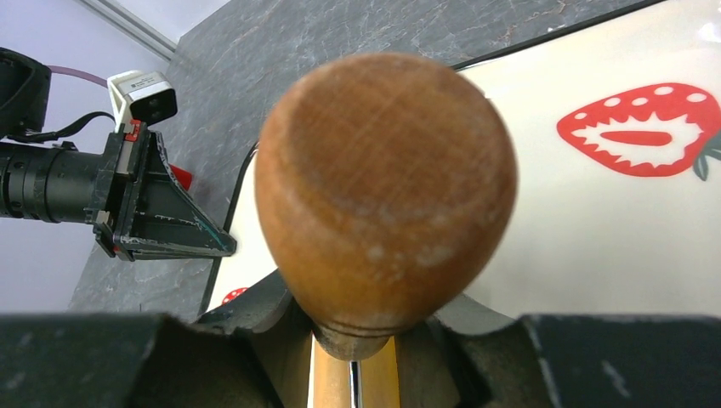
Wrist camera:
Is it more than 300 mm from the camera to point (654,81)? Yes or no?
No.
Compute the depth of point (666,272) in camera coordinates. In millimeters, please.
140 mm.
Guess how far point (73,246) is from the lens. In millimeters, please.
565 mm.
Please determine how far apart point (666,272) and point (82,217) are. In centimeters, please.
35.6 cm.
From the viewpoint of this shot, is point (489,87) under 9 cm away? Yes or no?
No.
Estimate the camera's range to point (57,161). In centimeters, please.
26.9 cm.
